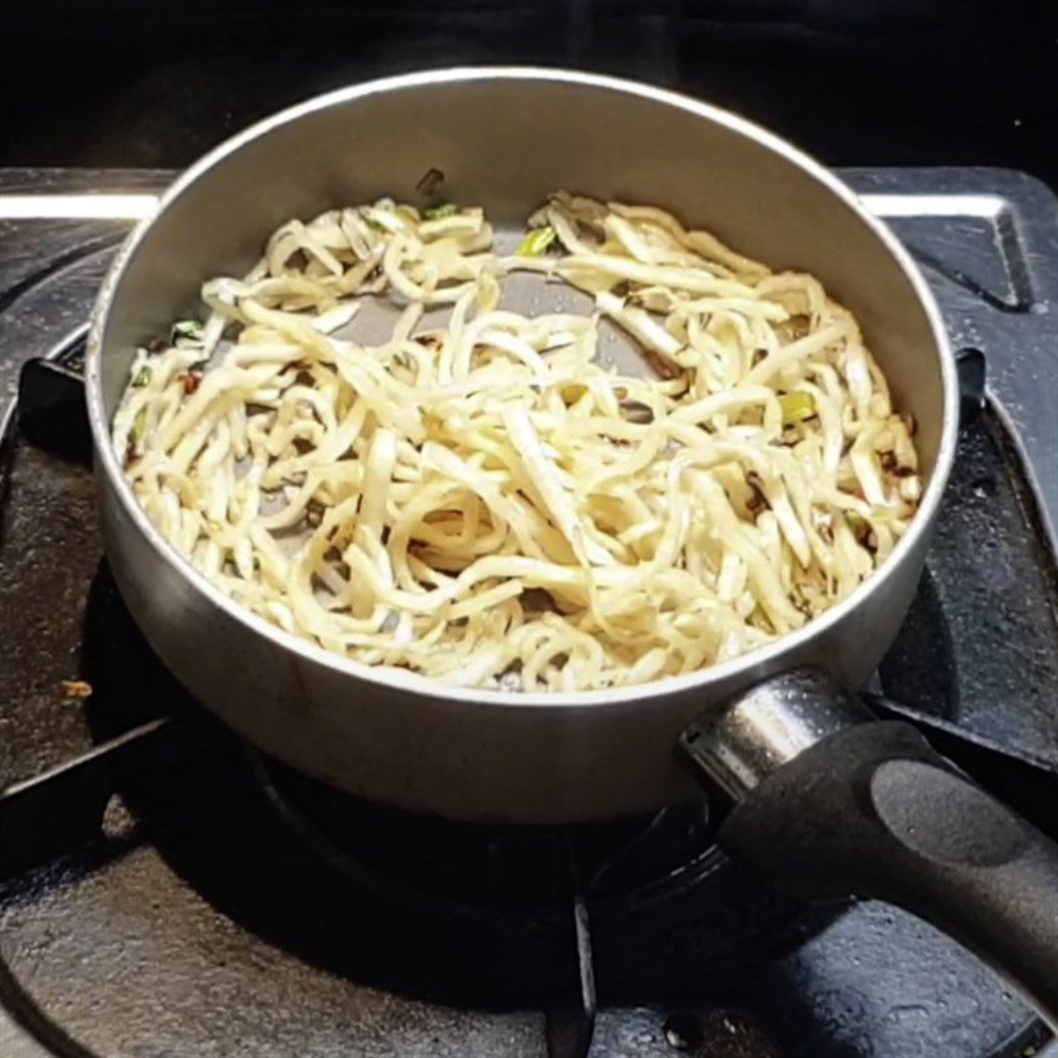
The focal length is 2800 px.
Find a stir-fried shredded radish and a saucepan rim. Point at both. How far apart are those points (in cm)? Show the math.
Stir-fried shredded radish: at (517, 450), depth ≈ 60.6 cm
Saucepan rim: at (482, 694), depth ≈ 52.2 cm
Difference across the image ≈ 4.8 cm
Depth difference = 60.6 - 52.2 = 8.4 cm
Distance = sqrt(difference across the image^2 + depth difference^2) = sqrt(4.8^2 + 8.4^2) = 9.7 cm
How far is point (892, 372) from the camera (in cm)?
64.6
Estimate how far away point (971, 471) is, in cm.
66.9
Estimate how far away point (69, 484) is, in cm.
64.9
